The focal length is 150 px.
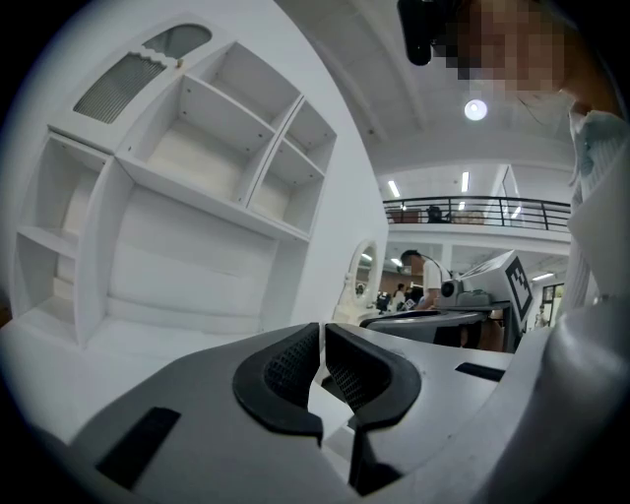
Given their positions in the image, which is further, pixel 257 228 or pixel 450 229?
pixel 450 229

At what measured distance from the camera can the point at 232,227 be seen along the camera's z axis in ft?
1.966

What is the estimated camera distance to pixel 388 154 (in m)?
3.573

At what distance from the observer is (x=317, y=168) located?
1.981ft

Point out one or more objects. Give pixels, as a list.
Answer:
- oval mirror (364, 275)

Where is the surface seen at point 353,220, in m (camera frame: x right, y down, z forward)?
(0.329, -0.287, 1.306)

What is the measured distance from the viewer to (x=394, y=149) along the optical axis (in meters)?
3.441

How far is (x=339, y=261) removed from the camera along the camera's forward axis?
118.6 cm

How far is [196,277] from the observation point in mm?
497

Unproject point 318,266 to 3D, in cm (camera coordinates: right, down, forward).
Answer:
(0.7, 10.0, 100.7)

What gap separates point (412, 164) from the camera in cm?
312.2

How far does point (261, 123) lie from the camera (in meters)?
0.397

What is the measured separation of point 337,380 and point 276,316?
0.609 m

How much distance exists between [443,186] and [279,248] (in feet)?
15.952

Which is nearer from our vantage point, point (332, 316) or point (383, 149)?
point (332, 316)

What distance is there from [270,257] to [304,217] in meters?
0.278

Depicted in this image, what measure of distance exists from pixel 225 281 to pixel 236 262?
96mm

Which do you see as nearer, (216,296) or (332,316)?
(216,296)
